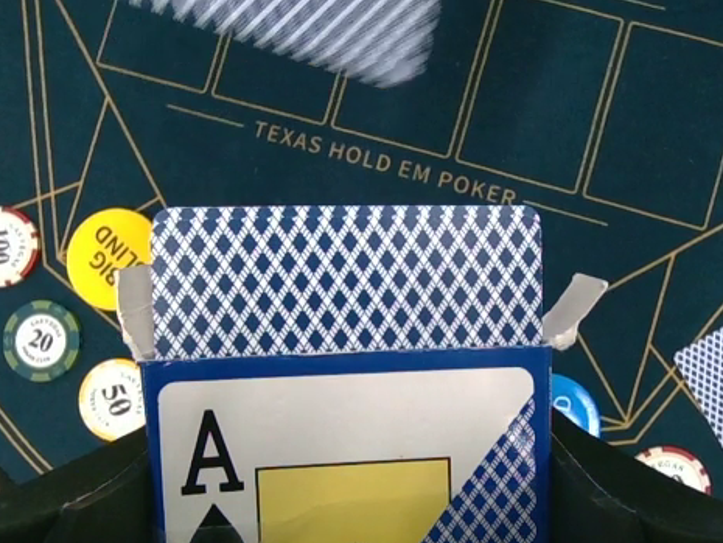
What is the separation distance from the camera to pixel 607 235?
285 mm

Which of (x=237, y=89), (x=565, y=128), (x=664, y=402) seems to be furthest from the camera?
(x=237, y=89)

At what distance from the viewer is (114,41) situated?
1.064ft

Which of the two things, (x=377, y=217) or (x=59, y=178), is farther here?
(x=59, y=178)

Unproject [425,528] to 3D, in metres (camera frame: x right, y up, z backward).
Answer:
(0.010, -0.041, -0.095)

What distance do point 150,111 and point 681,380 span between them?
291mm

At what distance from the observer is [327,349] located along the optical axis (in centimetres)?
9.6

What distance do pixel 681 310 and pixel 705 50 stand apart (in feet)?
0.411

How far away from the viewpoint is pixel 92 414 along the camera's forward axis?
301mm

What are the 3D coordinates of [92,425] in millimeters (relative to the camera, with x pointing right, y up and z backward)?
(-132, -76, -301)

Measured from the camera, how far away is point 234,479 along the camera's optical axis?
0.307ft

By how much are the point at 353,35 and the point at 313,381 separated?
253mm

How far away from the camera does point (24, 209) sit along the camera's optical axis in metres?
0.320

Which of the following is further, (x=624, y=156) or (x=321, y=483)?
(x=624, y=156)

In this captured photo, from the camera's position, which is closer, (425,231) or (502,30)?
(425,231)

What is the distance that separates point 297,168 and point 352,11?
8.3 centimetres

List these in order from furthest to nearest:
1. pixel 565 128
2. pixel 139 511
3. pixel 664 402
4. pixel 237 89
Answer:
pixel 237 89 → pixel 565 128 → pixel 664 402 → pixel 139 511

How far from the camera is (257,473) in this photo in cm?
9.4

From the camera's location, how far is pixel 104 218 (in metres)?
0.311

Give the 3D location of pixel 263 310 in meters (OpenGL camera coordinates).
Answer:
(-0.015, -0.006, -0.097)

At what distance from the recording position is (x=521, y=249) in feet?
0.327

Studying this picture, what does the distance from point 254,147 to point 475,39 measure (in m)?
0.120

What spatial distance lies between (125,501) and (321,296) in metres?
0.041
